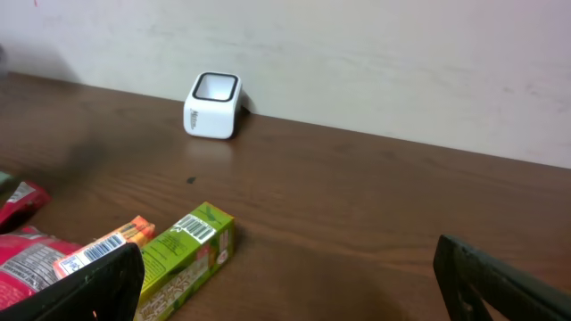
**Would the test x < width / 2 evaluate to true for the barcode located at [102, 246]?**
yes

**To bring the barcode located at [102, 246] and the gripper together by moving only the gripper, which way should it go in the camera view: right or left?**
left

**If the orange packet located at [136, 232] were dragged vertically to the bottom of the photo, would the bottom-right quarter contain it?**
no

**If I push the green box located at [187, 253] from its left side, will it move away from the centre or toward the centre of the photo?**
toward the centre

